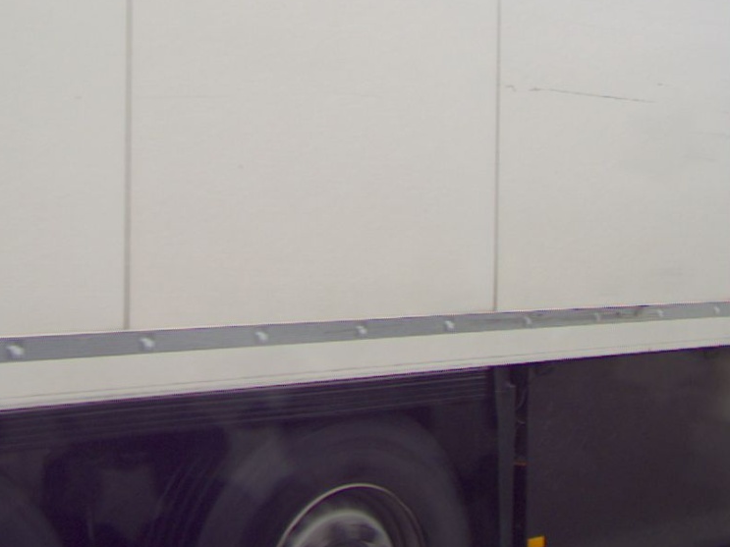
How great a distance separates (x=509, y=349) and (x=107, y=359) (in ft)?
4.39

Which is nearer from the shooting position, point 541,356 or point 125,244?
point 125,244

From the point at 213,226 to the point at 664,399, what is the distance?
74.8 inches

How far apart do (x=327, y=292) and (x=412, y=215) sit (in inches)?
16.0

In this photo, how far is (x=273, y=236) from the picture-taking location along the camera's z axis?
245 cm

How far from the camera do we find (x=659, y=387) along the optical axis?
12.1 feet

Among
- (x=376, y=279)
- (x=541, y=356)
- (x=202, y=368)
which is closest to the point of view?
(x=202, y=368)

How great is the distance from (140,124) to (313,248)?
0.57 m

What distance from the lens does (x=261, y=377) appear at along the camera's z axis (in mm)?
2458

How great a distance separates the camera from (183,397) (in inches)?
89.2

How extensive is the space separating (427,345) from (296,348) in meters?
0.47

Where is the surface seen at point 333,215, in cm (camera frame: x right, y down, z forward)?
(-8, -14, 252)

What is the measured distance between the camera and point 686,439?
131 inches

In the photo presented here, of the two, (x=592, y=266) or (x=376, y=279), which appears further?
(x=592, y=266)

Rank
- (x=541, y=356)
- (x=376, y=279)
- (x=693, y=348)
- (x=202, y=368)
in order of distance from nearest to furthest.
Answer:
(x=202, y=368) → (x=376, y=279) → (x=541, y=356) → (x=693, y=348)

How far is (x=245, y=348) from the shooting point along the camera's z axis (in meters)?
2.35

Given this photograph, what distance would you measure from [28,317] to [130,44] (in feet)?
2.13

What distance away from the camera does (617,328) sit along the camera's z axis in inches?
131

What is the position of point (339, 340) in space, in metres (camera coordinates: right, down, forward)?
(-0.07, 0.17, 2.55)

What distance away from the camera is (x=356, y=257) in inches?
103

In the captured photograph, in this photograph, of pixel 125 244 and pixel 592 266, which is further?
pixel 592 266

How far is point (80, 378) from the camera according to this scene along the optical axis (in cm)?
208

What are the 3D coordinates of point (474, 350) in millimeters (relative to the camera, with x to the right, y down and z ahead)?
(305, 210, 2912)
